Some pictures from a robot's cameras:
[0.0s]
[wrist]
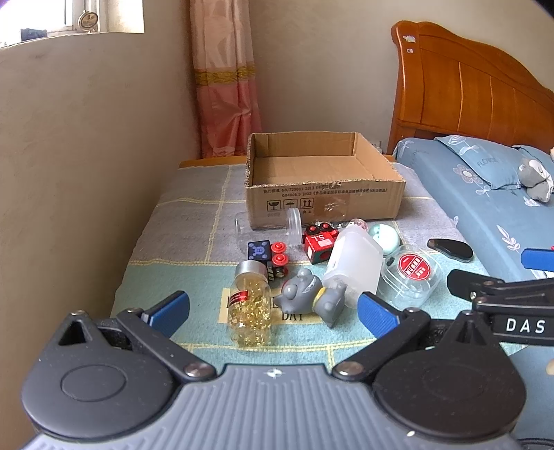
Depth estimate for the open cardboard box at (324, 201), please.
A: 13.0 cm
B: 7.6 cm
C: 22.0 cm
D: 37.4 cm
D

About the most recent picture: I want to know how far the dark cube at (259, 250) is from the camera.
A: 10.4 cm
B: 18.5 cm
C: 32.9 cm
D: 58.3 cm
C

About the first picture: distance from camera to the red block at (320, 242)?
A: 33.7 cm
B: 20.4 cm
A

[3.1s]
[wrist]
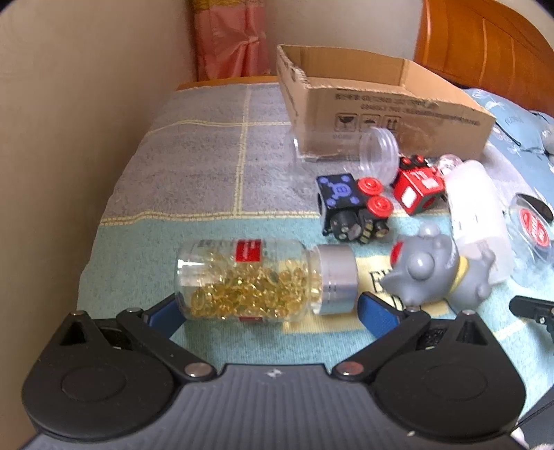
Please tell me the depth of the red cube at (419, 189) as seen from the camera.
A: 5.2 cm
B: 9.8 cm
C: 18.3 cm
C

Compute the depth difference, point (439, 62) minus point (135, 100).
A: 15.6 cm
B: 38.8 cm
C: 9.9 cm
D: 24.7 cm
B

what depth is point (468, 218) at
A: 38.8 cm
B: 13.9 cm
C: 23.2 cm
B

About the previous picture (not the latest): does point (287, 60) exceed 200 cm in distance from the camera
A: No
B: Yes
A

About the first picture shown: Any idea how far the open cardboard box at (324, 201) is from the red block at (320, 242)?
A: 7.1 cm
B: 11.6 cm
A

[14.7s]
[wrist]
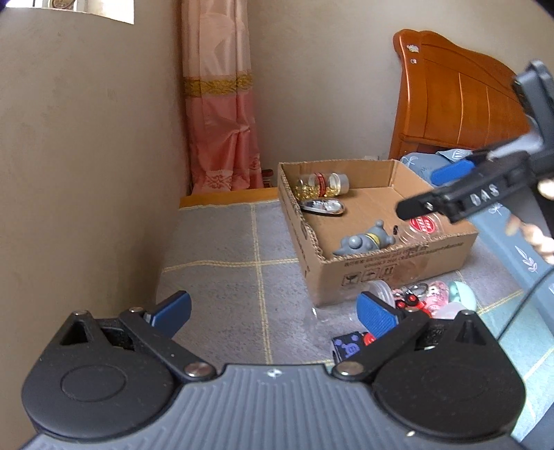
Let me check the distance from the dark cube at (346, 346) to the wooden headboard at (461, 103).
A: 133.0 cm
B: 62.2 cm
A

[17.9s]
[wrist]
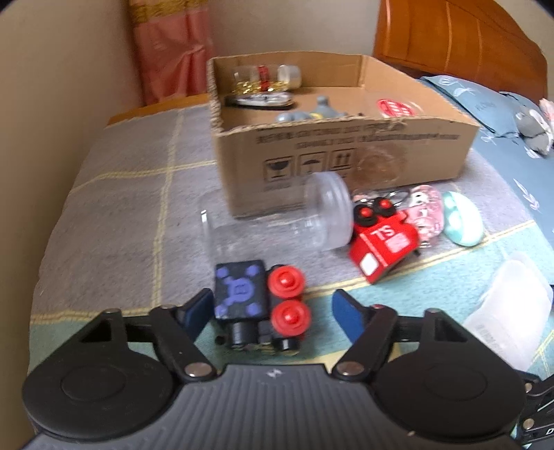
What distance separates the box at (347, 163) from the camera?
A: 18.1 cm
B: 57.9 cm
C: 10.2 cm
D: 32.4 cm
A

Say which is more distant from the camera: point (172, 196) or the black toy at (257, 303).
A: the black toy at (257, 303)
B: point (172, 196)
B

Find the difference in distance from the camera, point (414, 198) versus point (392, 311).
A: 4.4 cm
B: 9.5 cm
B

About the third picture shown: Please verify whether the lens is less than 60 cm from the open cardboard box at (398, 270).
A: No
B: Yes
B

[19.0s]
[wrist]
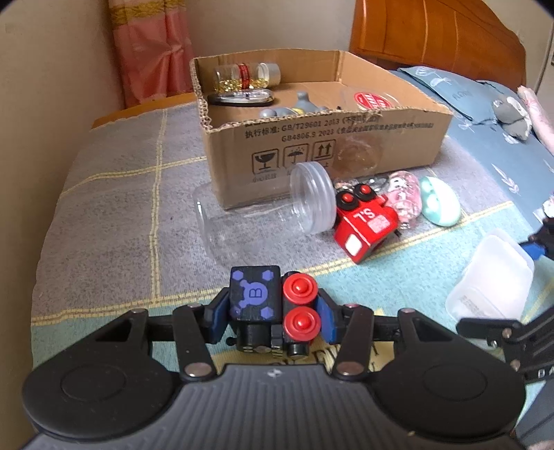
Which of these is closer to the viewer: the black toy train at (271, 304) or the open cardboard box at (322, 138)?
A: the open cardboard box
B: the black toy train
B

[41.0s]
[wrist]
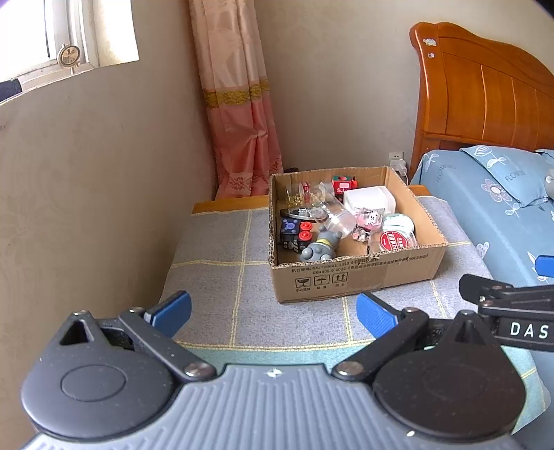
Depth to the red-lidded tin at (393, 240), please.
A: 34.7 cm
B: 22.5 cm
A

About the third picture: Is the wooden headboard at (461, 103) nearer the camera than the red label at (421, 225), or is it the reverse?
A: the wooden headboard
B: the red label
B

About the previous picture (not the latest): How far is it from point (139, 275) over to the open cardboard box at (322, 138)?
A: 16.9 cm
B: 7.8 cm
A

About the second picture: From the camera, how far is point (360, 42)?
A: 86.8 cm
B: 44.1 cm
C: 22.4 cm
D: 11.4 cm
A

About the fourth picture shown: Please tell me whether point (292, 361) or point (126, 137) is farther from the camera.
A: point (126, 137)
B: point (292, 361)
A

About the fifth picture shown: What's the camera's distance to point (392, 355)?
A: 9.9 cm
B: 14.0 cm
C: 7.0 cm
B

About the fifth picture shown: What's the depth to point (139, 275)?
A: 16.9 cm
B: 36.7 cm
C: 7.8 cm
A

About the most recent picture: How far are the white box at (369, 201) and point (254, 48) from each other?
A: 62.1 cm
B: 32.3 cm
A

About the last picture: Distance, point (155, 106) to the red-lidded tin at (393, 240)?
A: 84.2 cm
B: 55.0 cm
B

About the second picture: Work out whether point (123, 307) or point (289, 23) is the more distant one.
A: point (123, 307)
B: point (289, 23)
B

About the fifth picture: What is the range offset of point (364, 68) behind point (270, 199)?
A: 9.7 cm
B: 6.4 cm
A

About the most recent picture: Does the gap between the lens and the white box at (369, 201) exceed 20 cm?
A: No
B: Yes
B

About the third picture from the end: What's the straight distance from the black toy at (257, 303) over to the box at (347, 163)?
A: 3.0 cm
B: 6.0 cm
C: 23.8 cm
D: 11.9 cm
D

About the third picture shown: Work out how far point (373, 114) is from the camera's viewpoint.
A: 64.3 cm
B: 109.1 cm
B

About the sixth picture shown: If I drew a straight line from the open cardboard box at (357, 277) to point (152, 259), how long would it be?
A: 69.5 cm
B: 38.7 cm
B

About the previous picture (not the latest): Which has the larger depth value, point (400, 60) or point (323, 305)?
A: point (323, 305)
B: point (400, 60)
B

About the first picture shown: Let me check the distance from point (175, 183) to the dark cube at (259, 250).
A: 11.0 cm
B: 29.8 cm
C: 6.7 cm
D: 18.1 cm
B

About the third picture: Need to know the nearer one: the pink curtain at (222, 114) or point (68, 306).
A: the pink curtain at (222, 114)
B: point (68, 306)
B

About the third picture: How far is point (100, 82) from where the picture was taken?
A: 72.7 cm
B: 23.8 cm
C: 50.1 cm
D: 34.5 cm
B

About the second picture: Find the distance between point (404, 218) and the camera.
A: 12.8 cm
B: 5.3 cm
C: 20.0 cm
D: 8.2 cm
C

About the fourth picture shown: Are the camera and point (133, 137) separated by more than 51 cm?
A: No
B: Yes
A

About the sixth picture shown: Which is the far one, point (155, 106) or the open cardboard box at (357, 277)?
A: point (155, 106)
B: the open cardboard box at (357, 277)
A

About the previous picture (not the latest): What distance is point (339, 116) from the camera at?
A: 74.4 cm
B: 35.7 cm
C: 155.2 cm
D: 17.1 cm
D

